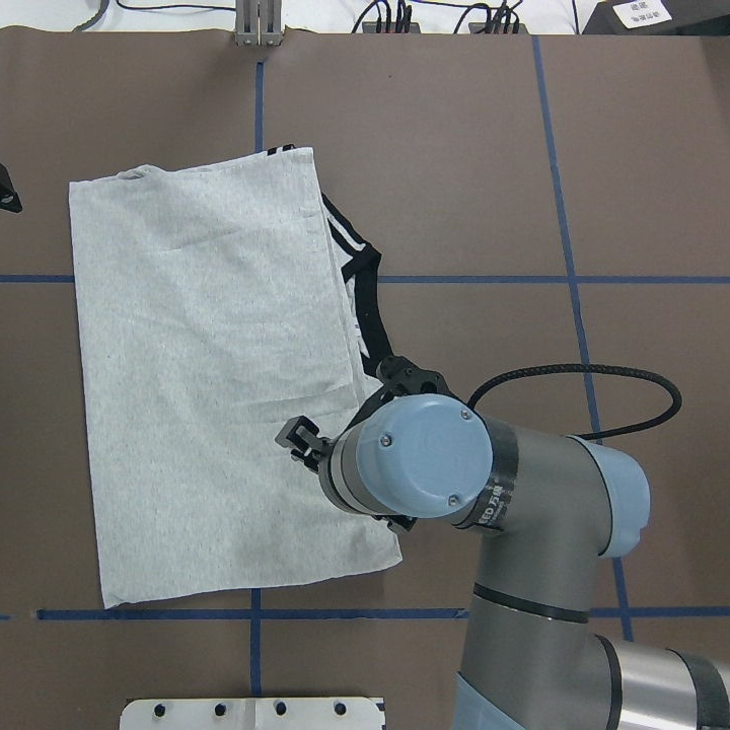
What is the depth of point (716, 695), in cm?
44.6
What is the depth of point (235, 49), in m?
1.025
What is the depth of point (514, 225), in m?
0.932
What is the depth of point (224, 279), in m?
0.893
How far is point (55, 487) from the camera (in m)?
0.801
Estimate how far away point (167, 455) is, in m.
0.817
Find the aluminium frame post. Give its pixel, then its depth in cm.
(257, 22), 99.3 cm
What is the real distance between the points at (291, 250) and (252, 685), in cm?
50.8
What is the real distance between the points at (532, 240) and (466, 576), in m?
0.441
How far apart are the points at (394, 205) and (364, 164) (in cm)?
7.6
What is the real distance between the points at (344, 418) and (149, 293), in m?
0.287
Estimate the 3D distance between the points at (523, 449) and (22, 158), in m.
0.785
